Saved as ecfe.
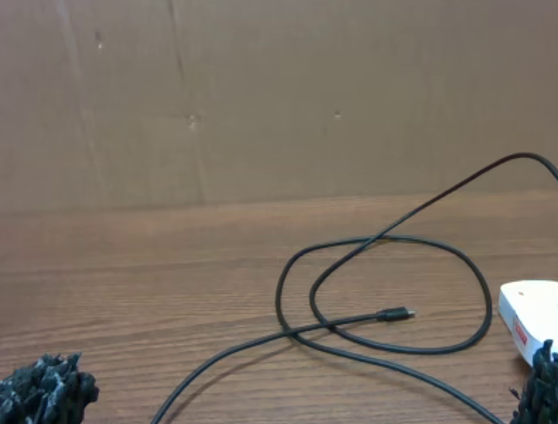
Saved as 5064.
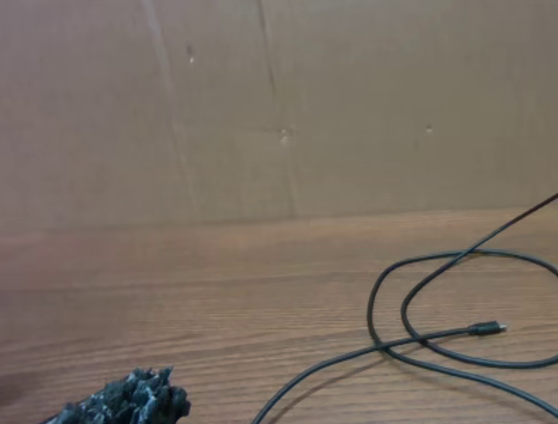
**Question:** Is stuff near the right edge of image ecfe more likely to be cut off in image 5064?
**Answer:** yes

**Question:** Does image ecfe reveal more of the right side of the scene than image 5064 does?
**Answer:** yes

